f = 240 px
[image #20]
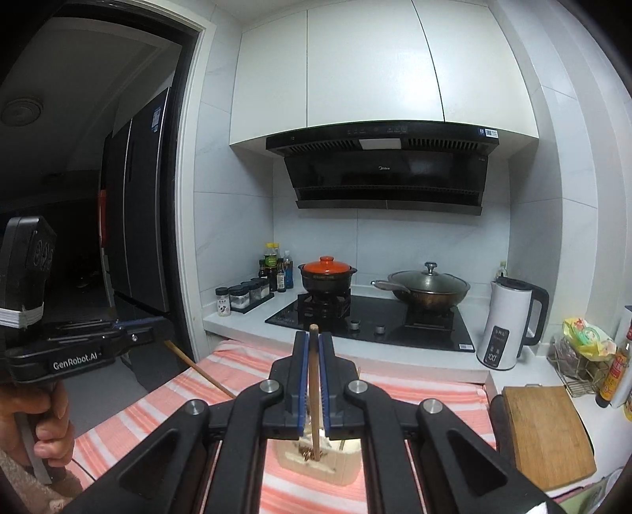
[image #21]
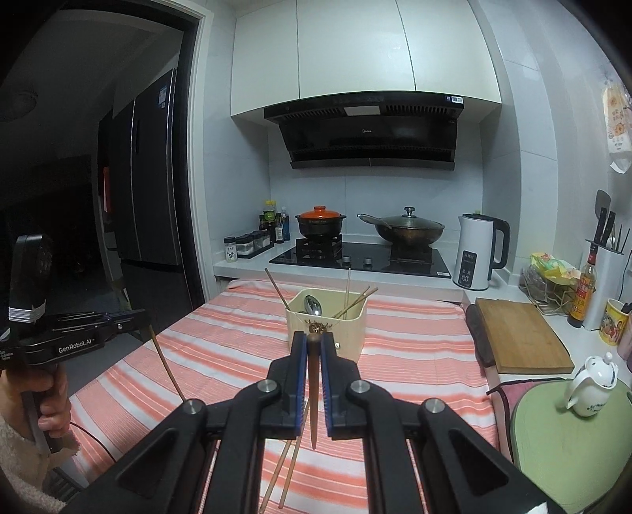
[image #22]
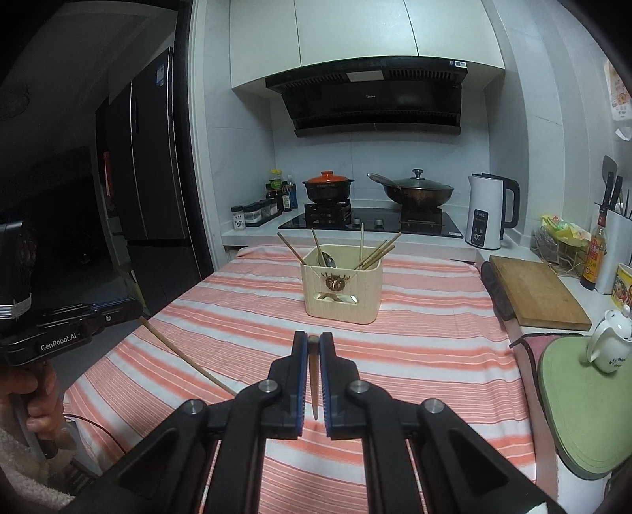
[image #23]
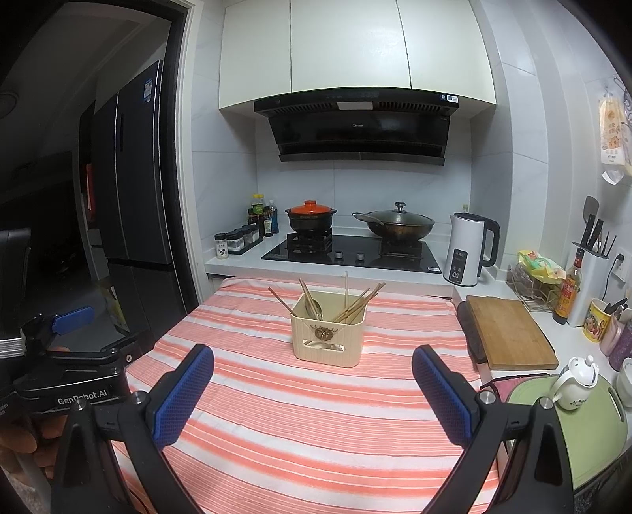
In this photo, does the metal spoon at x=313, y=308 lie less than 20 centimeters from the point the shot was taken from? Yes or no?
No

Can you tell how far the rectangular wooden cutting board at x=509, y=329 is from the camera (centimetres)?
The depth is 45.7 centimeters.

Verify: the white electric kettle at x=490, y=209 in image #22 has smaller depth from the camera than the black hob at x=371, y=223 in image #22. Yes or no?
Yes

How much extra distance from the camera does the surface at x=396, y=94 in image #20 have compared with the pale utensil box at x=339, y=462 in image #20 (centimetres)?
I'd say 34.2 centimeters.

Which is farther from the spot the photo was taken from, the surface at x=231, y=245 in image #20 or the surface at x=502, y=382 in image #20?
That's the surface at x=231, y=245 in image #20.

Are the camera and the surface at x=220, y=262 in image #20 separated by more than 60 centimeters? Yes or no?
Yes

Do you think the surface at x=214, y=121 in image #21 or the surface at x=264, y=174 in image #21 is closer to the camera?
It's the surface at x=214, y=121 in image #21.

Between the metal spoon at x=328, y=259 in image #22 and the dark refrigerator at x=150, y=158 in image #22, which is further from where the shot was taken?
That's the dark refrigerator.

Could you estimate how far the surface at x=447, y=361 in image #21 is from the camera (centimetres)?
46.0 centimeters from the camera.

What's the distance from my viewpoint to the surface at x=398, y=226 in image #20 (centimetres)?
Looks like 109.8 centimeters.

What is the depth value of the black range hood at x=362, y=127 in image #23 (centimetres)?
98.2 centimeters or so.

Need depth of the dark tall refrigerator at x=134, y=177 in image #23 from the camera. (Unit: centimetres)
That's 91.2 centimeters.

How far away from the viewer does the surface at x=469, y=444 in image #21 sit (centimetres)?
The camera is 4.7 centimeters from the surface at x=469, y=444 in image #21.

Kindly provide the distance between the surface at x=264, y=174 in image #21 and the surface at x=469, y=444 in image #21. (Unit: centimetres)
~151.9 centimeters

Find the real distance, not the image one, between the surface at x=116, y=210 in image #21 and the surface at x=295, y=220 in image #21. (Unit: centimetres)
Just about 127.2 centimeters.

